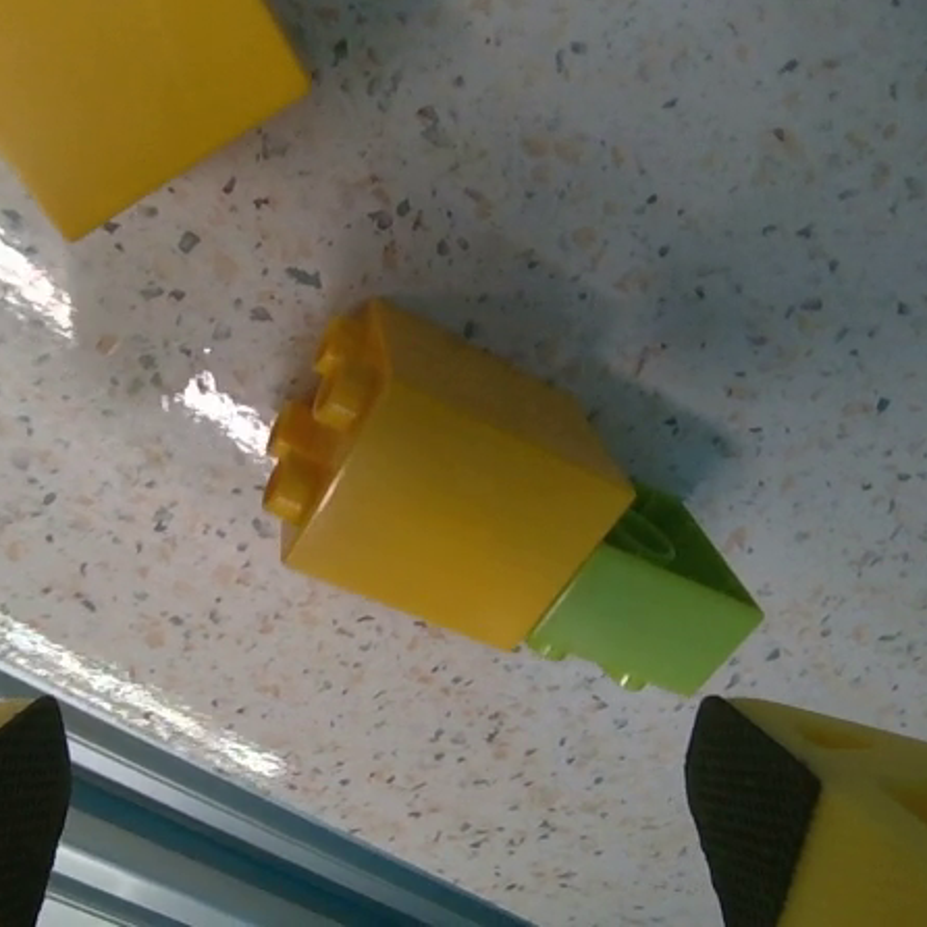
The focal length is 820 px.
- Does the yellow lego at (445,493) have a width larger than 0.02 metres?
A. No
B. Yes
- B
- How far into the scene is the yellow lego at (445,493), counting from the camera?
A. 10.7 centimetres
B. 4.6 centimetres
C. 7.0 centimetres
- A
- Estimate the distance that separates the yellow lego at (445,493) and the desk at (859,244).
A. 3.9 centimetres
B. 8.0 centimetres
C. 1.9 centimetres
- B
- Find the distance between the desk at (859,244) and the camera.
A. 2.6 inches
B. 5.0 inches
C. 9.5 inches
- B
